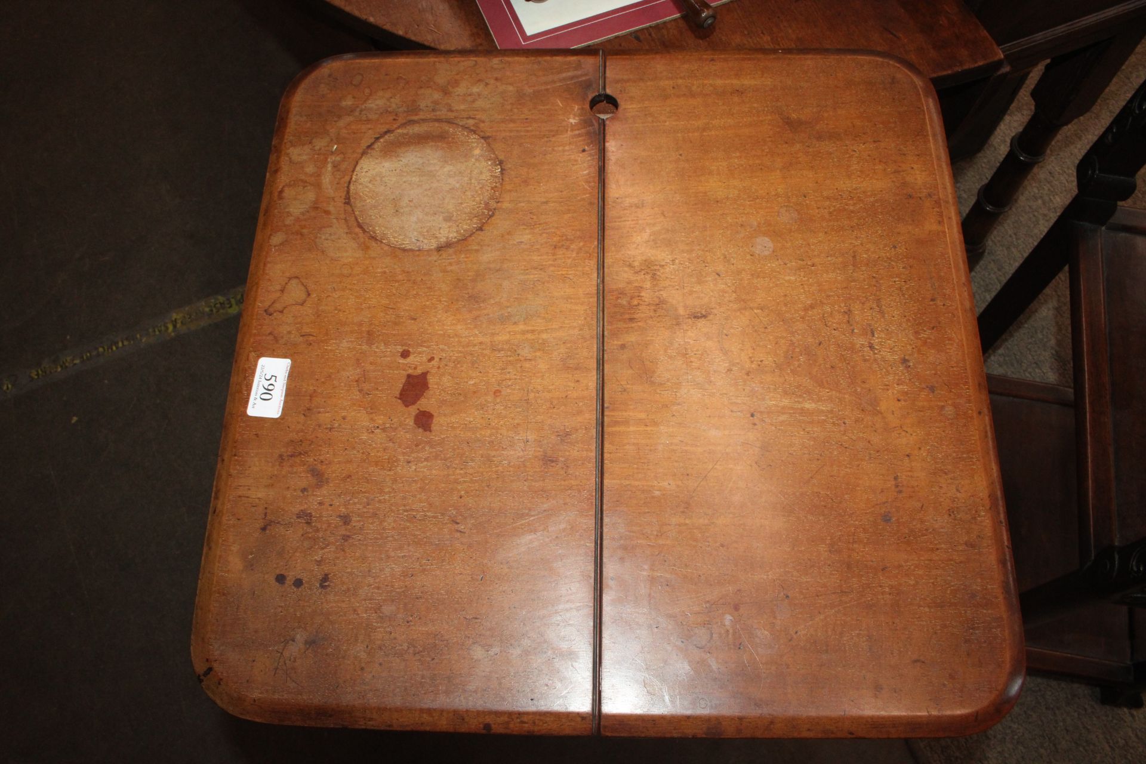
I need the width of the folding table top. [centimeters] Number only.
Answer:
50.0
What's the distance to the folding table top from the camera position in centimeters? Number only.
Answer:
53.2
